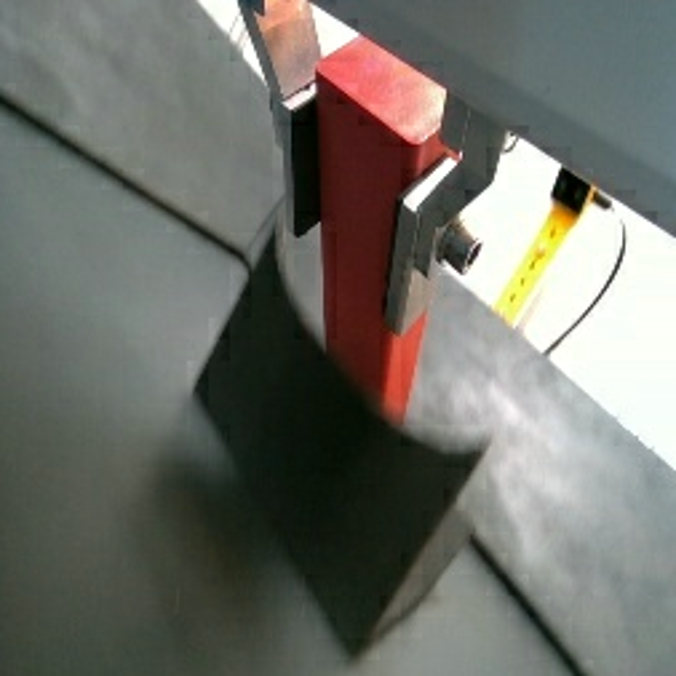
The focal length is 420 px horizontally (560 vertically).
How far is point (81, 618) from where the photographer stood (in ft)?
0.306

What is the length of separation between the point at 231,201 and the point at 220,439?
0.366 metres

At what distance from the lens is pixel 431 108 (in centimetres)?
11.7

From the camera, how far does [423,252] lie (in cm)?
11.4

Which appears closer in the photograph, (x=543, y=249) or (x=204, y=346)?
(x=204, y=346)

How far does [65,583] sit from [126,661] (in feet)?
0.067

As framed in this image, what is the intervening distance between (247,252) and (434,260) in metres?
0.443

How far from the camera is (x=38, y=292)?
0.565 ft

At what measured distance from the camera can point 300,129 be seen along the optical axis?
132mm

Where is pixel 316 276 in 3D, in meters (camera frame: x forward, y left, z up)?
(0.506, 0.026, 0.056)

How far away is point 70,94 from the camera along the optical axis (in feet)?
1.137

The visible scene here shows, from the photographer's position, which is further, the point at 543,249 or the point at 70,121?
the point at 543,249

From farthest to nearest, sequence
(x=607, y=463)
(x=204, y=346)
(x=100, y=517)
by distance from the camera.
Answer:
(x=607, y=463) > (x=204, y=346) > (x=100, y=517)

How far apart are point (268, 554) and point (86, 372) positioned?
87mm

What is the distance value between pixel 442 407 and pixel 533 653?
17.6 centimetres

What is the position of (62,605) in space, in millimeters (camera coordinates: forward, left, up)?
(93, 63, -46)

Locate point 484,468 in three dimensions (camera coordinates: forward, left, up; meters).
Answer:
(0.378, -0.132, -0.089)

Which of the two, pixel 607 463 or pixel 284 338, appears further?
pixel 607 463

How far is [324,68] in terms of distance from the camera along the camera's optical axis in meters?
0.123

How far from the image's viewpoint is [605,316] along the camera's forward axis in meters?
0.536

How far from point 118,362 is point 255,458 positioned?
0.067 meters

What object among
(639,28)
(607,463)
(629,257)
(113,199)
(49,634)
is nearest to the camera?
(639,28)

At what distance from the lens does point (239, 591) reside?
133 mm
